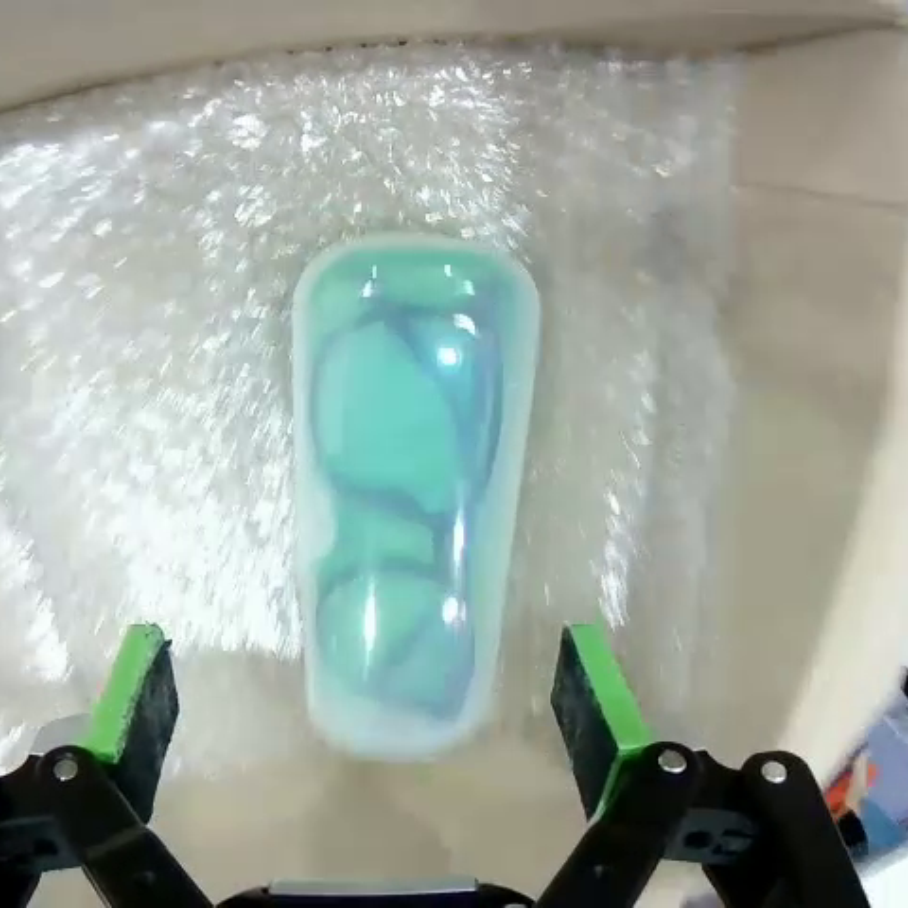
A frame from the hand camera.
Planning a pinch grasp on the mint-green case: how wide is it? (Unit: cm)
It's about 6.2 cm across.
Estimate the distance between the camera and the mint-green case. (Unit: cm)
Its depth is about 18.0 cm.
